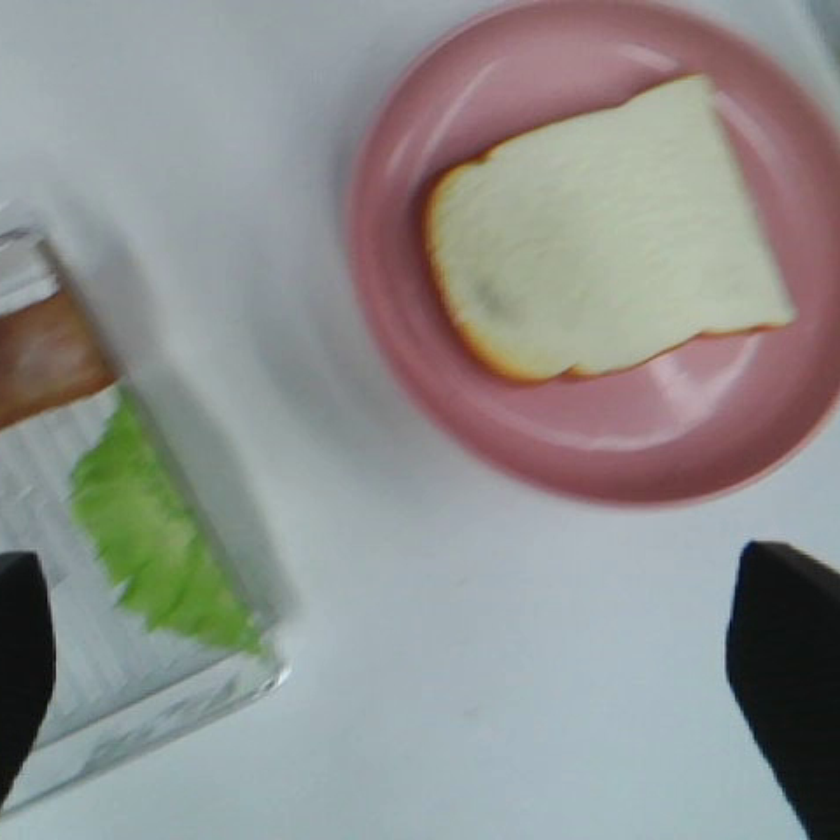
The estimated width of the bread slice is 12.7cm.
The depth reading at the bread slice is 33.0cm.
